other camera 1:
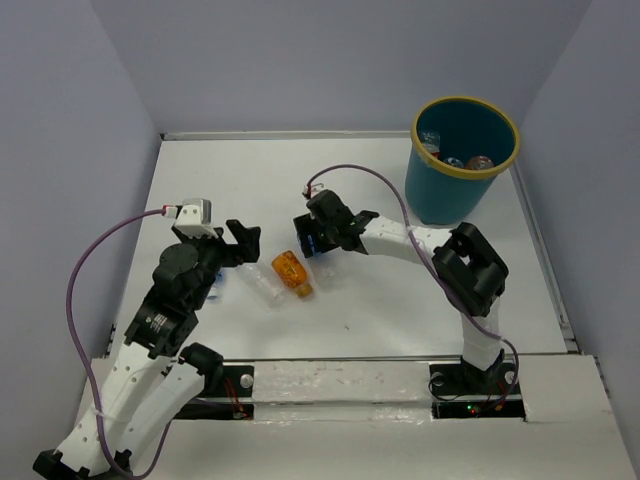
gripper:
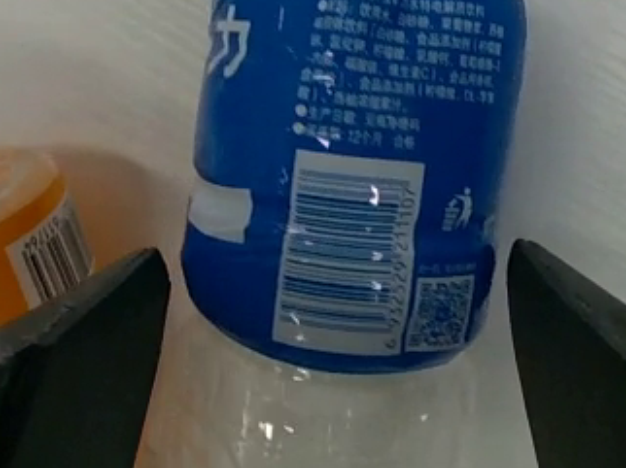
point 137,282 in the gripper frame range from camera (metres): 0.131
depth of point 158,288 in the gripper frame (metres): 0.144
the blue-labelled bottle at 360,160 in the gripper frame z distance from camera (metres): 0.127
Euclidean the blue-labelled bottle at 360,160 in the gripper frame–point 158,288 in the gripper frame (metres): 0.046
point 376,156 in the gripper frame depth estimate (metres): 0.128
